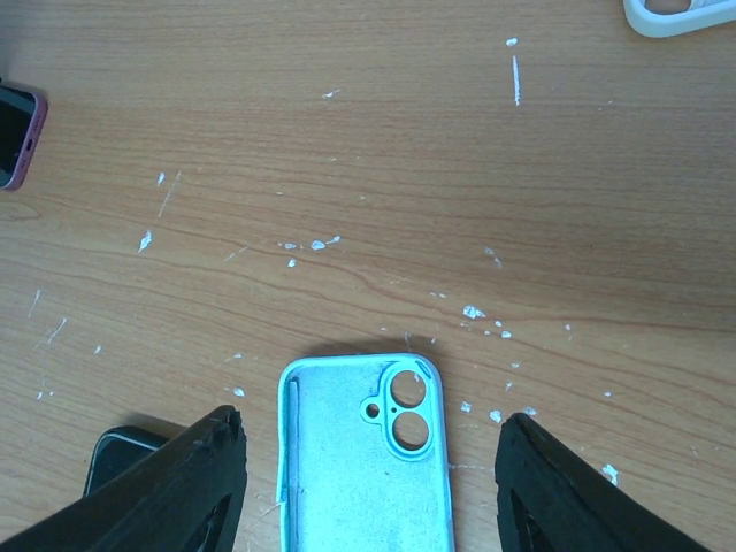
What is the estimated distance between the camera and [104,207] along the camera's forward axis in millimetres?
279

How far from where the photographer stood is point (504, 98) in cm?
20.1

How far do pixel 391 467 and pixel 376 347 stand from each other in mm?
51

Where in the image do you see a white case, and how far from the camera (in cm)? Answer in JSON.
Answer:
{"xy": [680, 18], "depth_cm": 17.4}

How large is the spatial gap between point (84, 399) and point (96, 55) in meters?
0.23

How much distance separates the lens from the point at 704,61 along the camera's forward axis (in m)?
0.17

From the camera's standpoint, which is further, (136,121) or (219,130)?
(136,121)

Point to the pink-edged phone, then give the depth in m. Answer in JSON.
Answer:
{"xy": [17, 132], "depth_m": 0.307}

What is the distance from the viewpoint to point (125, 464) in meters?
0.23

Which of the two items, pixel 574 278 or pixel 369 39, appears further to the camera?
pixel 369 39

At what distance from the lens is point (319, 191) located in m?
0.23

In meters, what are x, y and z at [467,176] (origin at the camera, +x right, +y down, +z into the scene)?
(0.045, -0.044, 0.202)

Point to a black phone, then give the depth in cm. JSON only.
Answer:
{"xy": [121, 444], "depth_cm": 23.4}

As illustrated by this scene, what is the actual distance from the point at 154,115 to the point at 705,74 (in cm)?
28.3

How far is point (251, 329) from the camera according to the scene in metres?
0.23

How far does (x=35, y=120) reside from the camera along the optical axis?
30.6 cm

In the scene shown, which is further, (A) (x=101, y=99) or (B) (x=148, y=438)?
(A) (x=101, y=99)

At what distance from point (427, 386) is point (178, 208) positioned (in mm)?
172

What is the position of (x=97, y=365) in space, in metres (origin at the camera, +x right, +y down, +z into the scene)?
(-0.160, 0.054, 0.264)

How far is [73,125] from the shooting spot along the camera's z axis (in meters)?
0.30
